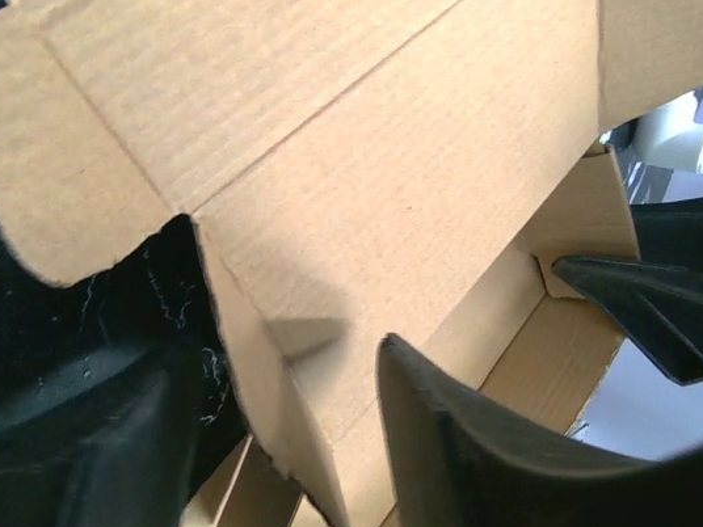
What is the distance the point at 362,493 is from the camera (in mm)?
239

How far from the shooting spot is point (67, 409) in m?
0.09

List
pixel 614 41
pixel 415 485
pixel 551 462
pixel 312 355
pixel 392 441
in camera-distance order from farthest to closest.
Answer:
1. pixel 614 41
2. pixel 312 355
3. pixel 392 441
4. pixel 415 485
5. pixel 551 462

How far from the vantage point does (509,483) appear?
0.208ft

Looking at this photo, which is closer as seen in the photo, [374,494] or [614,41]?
[614,41]

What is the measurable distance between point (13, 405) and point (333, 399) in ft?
0.28

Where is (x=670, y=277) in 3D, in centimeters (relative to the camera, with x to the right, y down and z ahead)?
(13.6, 0.6, 25.6)

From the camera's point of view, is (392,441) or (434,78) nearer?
(392,441)

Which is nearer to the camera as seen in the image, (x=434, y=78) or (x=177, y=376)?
(x=177, y=376)

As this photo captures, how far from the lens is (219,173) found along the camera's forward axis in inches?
4.66

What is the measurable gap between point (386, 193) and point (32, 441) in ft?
0.35

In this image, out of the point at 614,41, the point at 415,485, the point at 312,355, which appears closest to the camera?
the point at 415,485

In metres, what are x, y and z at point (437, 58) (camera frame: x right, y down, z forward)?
(0.023, -0.055, 0.156)

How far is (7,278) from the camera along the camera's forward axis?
0.12m

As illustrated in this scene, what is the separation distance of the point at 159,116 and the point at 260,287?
1.86 inches

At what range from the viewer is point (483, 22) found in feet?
0.54

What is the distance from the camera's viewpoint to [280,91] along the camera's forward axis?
0.405ft

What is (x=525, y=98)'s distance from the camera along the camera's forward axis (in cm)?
19.1

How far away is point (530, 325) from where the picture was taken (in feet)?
1.01

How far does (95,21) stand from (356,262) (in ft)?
0.28

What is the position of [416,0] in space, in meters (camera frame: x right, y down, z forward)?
(0.016, -0.066, 0.145)

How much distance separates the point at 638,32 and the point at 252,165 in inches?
6.40

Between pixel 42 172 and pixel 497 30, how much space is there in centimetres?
13.3
